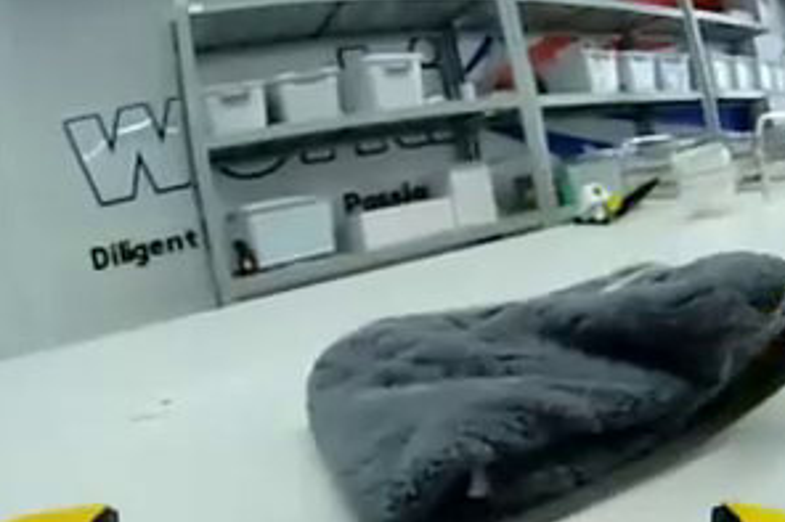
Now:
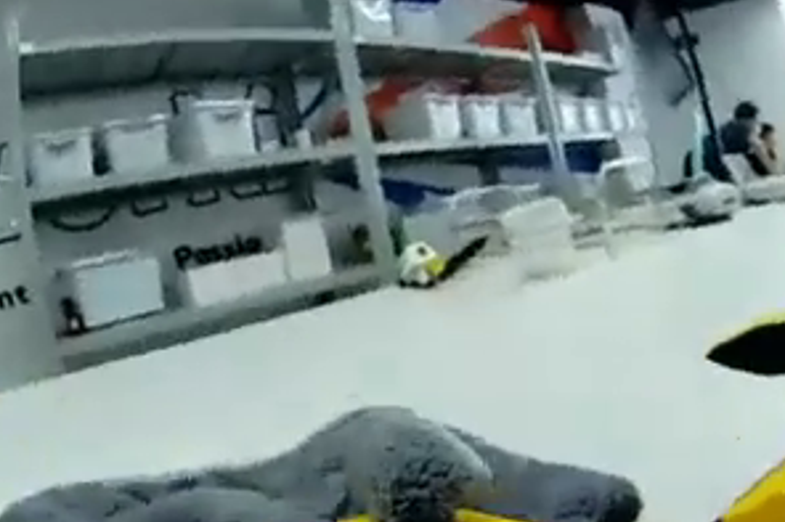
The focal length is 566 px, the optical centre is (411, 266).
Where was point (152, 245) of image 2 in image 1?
[322, 191]
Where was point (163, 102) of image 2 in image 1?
[330, 56]
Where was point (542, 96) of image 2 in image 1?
[695, 53]
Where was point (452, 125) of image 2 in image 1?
[610, 80]
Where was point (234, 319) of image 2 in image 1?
[408, 256]
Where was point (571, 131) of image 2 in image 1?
[723, 88]
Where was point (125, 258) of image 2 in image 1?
[298, 202]
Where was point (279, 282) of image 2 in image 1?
[447, 226]
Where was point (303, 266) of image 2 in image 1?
[470, 212]
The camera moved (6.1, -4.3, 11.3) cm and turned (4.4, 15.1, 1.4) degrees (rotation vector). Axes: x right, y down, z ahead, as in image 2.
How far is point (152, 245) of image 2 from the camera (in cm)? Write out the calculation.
Same point in image 1: (322, 191)
Lens distortion: too large to triangulate
Depth ≈ 248.2 cm
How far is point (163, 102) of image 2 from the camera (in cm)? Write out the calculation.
Same point in image 1: (330, 56)
Lens distortion: too large to triangulate
Depth ≈ 255.1 cm
